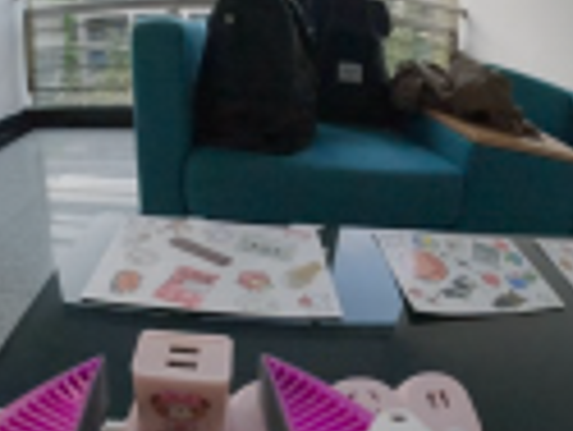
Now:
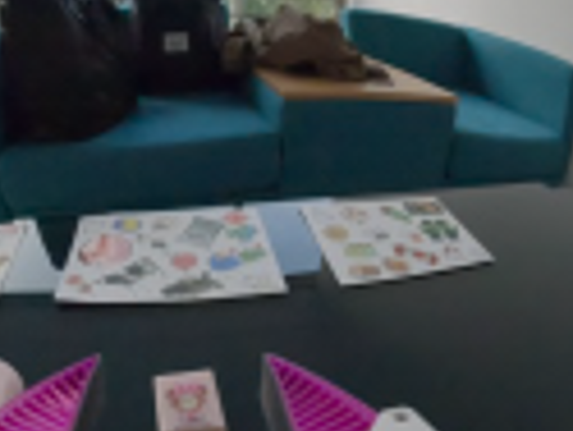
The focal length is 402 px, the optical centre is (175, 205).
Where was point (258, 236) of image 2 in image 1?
[523, 262]
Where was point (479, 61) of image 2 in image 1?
out of view
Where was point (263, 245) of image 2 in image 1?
[529, 270]
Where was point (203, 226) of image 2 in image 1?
[481, 251]
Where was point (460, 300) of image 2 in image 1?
out of view
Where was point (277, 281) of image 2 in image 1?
[552, 299]
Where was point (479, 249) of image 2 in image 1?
out of view
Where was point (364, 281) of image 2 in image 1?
out of view
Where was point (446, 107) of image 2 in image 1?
out of view
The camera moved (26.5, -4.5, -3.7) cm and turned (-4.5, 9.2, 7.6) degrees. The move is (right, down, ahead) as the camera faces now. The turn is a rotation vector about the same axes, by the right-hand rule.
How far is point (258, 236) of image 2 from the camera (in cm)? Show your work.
In image 1: (523, 262)
Lens distortion: too large to triangulate
Depth by eye ~ 43.1 cm
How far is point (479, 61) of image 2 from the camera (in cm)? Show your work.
In image 1: out of view, so can't triangulate
Depth by eye ~ 117.6 cm
